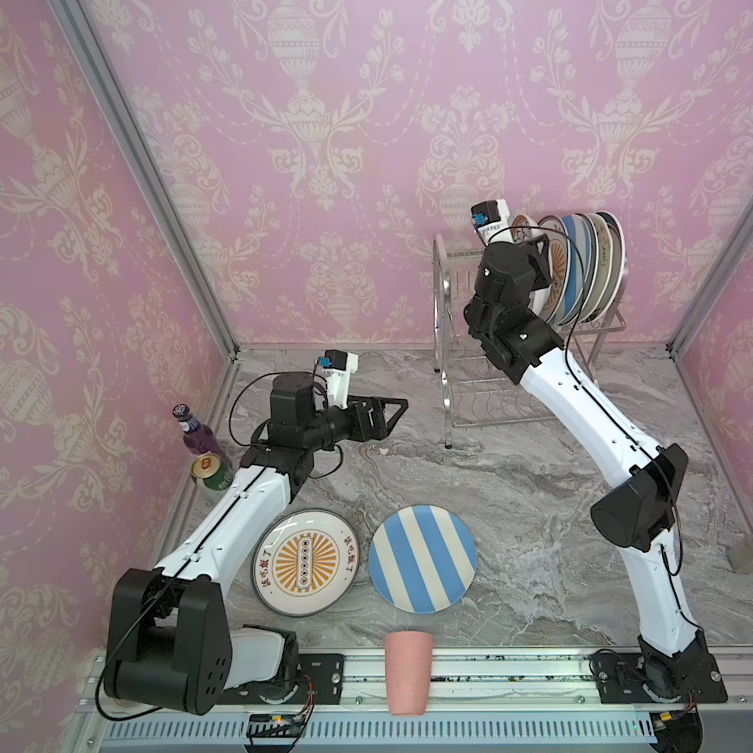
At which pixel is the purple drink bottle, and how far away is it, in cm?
(199, 438), 89.3 cm
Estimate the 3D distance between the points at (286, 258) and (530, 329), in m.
0.69
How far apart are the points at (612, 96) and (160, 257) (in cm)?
92.6
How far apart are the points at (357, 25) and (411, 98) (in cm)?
13.0
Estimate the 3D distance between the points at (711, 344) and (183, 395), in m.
1.26
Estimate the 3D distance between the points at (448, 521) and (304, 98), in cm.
81.8
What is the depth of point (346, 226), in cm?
100.3
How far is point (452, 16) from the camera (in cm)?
72.7
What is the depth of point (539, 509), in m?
0.94
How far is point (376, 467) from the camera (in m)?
1.01
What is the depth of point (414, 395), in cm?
113.8
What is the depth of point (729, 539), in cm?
90.5
